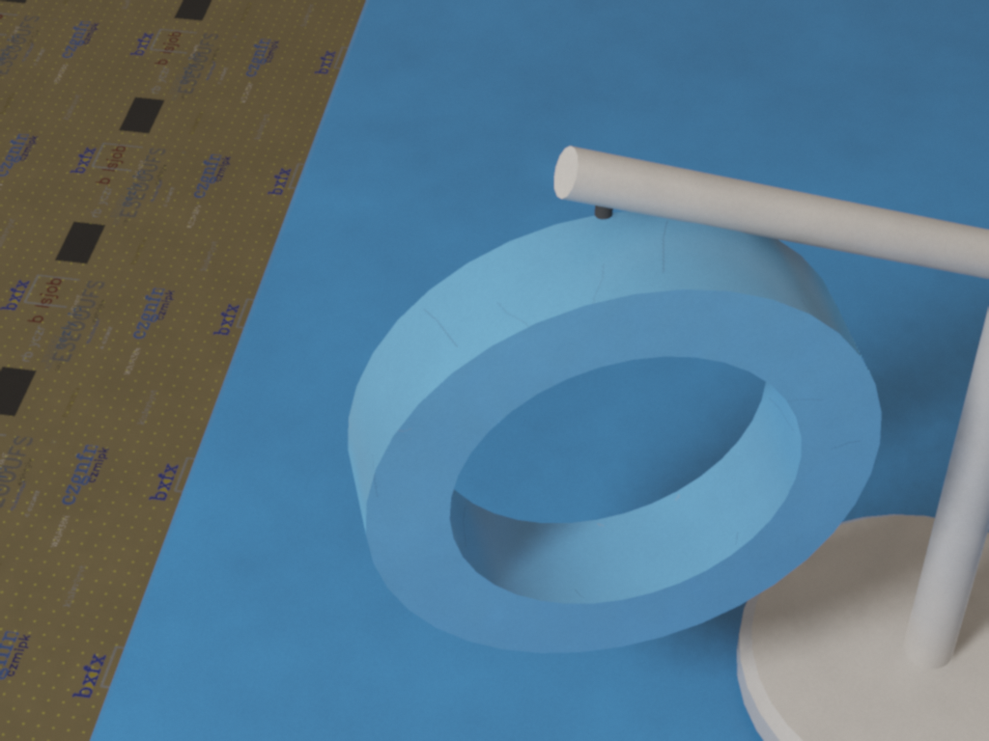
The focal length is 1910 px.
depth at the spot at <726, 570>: 0.428 m
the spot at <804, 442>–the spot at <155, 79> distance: 1.906 m
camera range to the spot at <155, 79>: 2.218 m
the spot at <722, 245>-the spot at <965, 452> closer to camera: The spot at <722, 245>
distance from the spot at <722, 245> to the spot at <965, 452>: 0.107 m
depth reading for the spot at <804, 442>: 0.402 m
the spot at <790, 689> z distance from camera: 0.501 m
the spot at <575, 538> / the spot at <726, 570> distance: 0.036 m
